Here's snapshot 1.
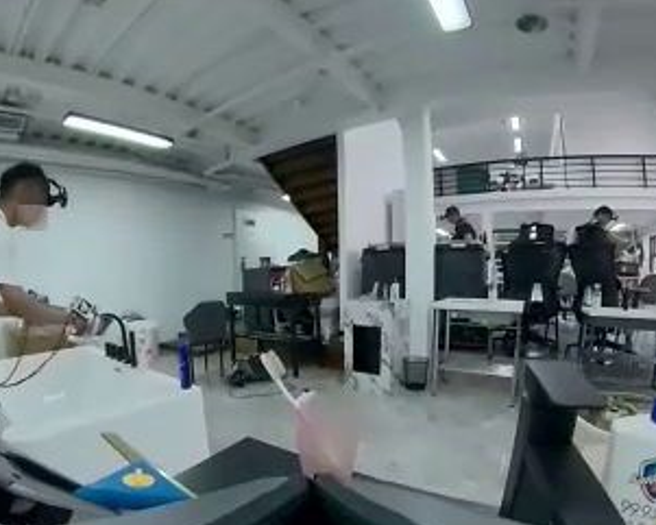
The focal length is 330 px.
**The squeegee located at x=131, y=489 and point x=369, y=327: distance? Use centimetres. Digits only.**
284

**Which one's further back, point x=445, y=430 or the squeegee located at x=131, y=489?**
point x=445, y=430

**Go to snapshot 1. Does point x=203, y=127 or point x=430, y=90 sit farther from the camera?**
point x=203, y=127

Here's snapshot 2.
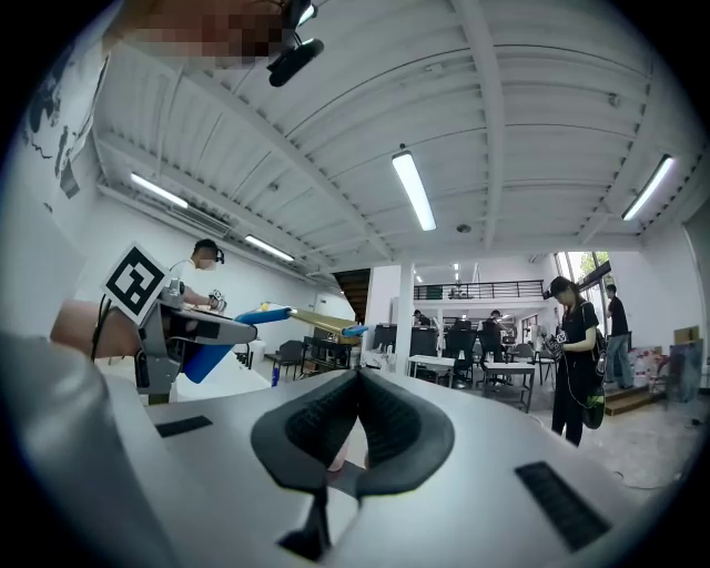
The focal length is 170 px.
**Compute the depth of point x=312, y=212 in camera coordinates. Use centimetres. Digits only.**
279

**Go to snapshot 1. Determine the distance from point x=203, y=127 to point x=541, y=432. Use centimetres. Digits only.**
421

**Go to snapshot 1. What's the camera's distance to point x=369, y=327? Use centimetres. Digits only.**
296

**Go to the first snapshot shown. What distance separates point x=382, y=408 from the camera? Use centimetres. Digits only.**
253

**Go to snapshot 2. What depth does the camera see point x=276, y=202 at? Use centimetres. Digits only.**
256

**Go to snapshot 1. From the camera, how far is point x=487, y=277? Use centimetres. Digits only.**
315

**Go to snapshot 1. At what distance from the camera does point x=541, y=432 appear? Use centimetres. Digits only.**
24

